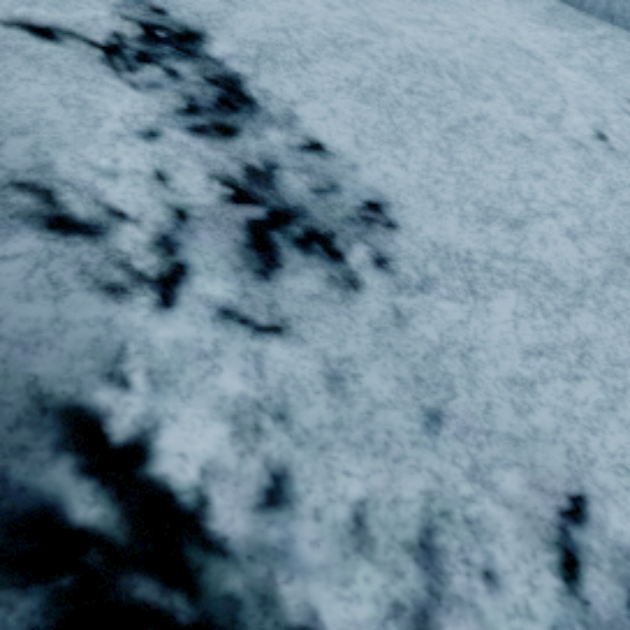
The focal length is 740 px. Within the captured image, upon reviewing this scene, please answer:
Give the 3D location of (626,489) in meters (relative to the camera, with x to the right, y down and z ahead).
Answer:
(0.36, 0.21, 0.92)

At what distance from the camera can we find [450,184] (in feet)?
4.60

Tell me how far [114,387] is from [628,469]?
2.07 feet

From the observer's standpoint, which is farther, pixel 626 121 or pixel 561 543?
pixel 626 121

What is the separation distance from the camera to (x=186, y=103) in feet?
4.08

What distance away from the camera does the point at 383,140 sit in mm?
1442

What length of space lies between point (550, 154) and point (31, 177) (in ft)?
3.77

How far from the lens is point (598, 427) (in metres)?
1.00

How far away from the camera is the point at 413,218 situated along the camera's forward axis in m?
1.24

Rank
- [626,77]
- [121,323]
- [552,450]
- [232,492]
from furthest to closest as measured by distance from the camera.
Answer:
[626,77], [552,450], [121,323], [232,492]

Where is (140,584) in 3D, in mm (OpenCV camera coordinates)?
(-146, 227, 581)

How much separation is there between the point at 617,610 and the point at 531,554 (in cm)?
10

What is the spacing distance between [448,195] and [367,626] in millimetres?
875

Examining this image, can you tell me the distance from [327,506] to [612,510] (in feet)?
1.19

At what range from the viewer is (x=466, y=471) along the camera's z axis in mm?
846

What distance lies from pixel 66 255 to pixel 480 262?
65cm

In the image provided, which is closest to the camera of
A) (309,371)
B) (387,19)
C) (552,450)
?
(309,371)

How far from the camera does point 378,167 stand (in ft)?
4.41

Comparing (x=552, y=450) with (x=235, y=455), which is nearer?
(x=235, y=455)

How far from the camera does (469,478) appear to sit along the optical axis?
84 cm

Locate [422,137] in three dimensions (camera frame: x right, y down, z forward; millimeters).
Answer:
(184, -314, 1521)

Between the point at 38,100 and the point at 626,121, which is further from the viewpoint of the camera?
the point at 626,121

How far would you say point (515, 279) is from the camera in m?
1.22
